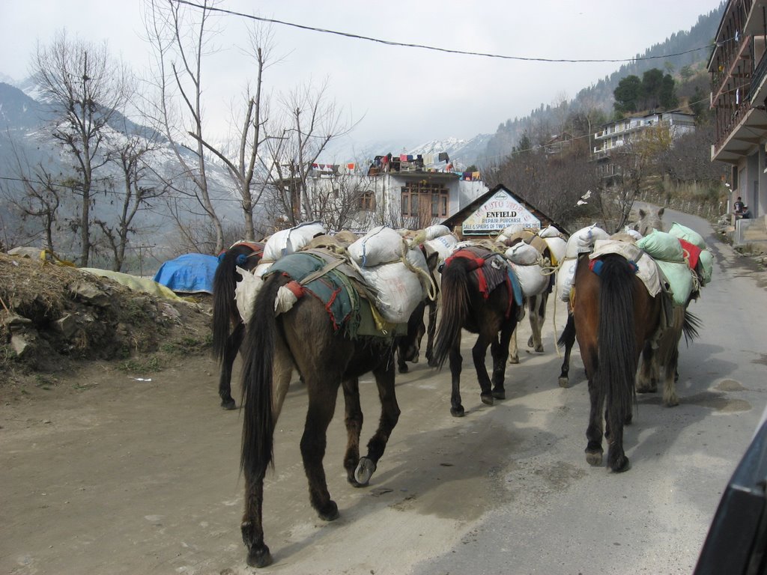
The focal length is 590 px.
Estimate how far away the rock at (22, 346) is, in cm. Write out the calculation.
Edge pixels: (13, 333), (26, 353)
Physical span ≈ 29.0 cm
Span in pixels = √((26 - 13)² + (353 - 333)²) = 24 px
Depth = focal length × physical span / span in pixels = 590 × 29.0 / 24 = 712.9 cm
